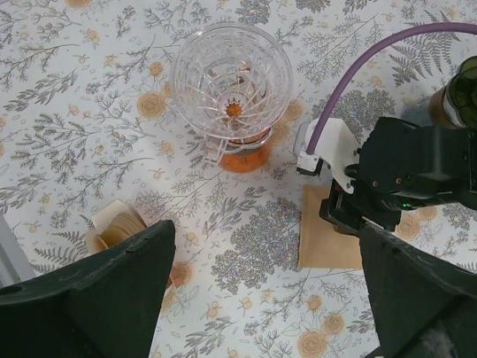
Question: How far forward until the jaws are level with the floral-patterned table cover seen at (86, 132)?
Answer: roughly 28.6 centimetres

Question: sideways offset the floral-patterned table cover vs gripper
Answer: left by 25.8 centimetres

